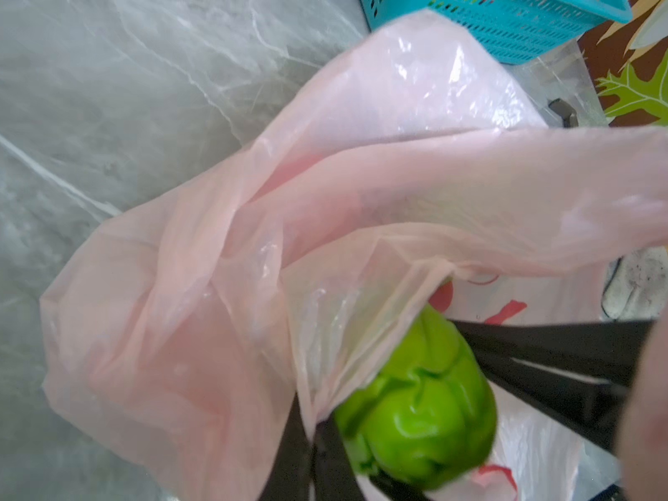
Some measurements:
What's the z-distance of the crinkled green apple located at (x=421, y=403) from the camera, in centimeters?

Estimated at 9.0 centimeters.

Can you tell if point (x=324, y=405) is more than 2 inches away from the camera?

yes

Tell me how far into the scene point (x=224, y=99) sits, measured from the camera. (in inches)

It's roughly 8.3 inches from the lens.

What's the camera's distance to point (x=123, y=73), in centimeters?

It's 18.1 centimeters away.

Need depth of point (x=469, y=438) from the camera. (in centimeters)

9.4 centimeters, roughly.

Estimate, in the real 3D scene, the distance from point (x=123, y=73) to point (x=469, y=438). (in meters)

approx 0.269 meters

